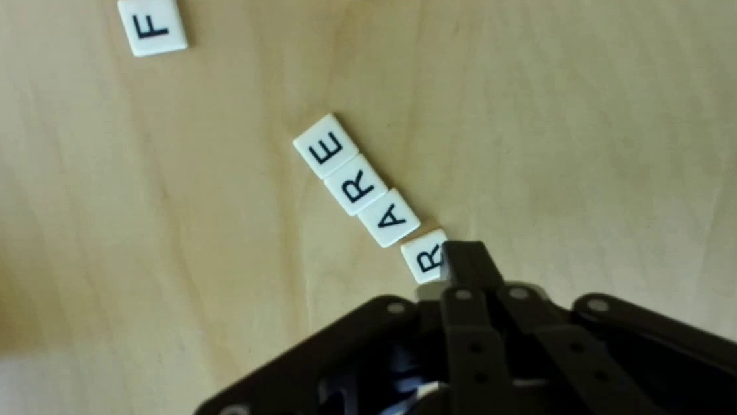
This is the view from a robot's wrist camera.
| pixel (152, 311) range from camera | 21.0 centimetres |
| the tile at (389, 219) camera distance | 18.8 centimetres |
| range to pixel (645, 113) | 17.6 centimetres |
| closer to viewer pixel (200, 14) vs pixel (373, 274) | Pixel (200, 14) |
| pixel (241, 292) depth estimate | 20.6 centimetres |
| pixel (594, 206) z-depth | 18.8 centimetres |
| depth of pixel (124, 156) | 18.8 centimetres |
